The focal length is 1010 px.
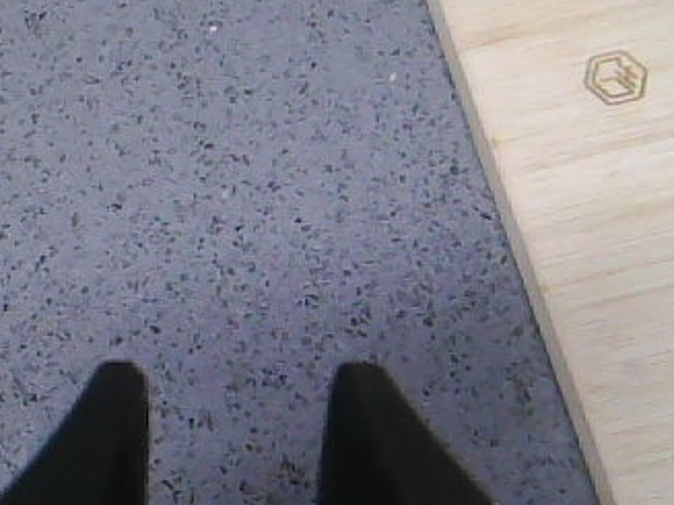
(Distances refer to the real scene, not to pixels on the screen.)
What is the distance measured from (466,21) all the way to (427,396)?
0.354ft

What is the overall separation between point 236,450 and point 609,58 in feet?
0.50

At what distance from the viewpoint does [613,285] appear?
0.28 metres

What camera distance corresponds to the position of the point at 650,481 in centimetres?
26.2

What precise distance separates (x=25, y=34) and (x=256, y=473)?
6.13 inches

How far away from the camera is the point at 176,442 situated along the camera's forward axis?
0.28 metres

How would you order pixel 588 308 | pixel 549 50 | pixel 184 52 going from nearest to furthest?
1. pixel 588 308
2. pixel 549 50
3. pixel 184 52

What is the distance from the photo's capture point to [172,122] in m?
0.31

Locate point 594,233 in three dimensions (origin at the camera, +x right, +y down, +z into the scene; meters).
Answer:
(0.068, -0.005, 0.279)

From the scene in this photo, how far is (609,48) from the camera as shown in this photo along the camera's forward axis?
295 millimetres

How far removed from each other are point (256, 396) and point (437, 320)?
0.06 metres

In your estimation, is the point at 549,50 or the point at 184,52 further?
the point at 184,52

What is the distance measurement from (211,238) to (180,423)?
53mm

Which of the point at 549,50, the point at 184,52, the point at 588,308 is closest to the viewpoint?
the point at 588,308

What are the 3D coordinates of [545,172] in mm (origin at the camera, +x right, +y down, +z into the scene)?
(57, -22, 284)

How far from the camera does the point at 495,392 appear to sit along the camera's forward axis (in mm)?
285

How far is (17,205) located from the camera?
30.0 centimetres

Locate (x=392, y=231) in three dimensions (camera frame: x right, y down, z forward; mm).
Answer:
(16, -6, 298)

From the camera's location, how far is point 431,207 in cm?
30.0

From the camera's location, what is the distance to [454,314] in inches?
11.47

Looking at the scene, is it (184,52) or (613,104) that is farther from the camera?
(184,52)

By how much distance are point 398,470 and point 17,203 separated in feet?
0.77
